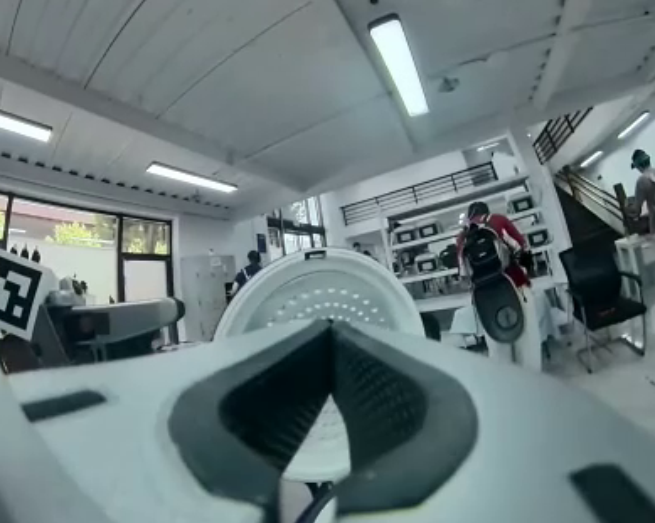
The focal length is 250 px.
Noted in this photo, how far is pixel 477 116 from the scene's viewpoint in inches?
107.43

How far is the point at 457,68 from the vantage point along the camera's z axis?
1788mm

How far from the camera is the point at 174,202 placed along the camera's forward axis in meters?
3.949

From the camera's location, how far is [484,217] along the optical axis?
176.6 centimetres

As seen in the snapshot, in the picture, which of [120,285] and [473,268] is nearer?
[473,268]

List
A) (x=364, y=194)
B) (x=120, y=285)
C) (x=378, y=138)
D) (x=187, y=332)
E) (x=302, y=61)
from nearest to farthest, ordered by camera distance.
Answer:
(x=302, y=61) < (x=378, y=138) < (x=120, y=285) < (x=187, y=332) < (x=364, y=194)

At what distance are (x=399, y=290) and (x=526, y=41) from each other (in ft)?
9.305

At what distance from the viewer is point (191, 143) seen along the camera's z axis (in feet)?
7.584

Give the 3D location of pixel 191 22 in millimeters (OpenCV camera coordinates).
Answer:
(-905, -1452, 1043)

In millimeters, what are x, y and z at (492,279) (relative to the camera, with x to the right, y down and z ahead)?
(1126, 171, 1599)

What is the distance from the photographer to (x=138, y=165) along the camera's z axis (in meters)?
2.668

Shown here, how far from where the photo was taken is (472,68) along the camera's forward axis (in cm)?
178.1

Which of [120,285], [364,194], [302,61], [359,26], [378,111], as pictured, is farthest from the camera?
[364,194]

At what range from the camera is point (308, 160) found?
335.8cm

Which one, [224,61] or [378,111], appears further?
[378,111]

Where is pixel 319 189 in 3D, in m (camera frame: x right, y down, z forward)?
(-0.146, -1.174, 4.029)

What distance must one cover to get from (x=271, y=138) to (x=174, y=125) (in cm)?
107.3

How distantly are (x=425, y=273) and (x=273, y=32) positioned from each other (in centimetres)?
290.1

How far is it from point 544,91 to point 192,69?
12.524 feet

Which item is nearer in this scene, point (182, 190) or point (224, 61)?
point (224, 61)

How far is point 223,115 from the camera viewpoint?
2068mm

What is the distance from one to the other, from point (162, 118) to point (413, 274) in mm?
3281

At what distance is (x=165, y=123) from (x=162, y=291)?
301.6cm
